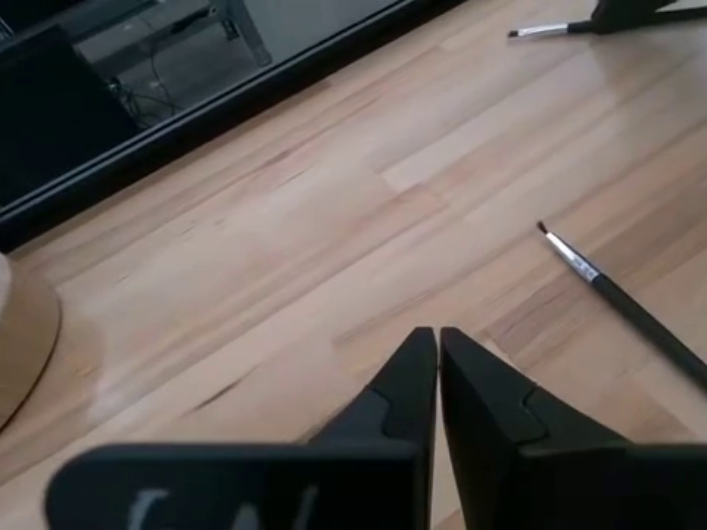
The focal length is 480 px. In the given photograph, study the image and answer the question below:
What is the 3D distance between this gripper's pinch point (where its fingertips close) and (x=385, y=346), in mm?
85

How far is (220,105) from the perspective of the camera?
1.122 ft

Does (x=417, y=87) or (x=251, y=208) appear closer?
(x=251, y=208)

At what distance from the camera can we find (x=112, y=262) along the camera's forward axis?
288mm

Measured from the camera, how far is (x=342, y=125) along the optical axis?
30.8 cm

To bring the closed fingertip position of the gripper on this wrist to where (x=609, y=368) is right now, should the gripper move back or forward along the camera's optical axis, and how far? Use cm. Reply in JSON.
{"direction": "forward", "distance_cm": 4.8}

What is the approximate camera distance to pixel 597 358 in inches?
6.30

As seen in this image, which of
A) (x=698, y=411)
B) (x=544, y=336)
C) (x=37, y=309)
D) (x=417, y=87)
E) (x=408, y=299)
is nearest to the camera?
(x=698, y=411)

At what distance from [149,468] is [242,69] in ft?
9.187

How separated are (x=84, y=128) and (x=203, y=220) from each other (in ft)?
6.872

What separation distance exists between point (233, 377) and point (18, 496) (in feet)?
0.314

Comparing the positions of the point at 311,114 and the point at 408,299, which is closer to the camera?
the point at 408,299

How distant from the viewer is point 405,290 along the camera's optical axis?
0.206m

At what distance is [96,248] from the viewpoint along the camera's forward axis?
30.4cm

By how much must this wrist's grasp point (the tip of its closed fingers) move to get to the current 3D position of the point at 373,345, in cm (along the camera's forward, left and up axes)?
(8.6, 1.1, -1.3)

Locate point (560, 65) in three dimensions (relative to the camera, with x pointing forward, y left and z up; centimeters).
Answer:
(27.8, -12.5, 12.1)

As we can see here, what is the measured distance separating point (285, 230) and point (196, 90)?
101.33 inches

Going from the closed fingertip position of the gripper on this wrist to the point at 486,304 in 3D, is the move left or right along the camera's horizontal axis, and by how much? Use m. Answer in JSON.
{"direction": "right", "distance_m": 0.034}

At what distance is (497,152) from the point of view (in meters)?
0.246

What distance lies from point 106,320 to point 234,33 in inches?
118.58

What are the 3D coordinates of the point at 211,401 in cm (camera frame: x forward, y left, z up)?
(20.2, 5.8, -5.6)

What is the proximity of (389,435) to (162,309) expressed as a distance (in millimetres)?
212

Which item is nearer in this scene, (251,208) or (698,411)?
(698,411)

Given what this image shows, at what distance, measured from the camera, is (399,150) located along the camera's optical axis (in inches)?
10.73

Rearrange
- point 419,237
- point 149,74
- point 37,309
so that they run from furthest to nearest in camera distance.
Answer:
point 149,74 > point 37,309 > point 419,237

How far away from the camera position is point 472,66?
1.006ft

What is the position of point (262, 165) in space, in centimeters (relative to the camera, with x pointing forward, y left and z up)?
(30.6, 5.6, 6.2)
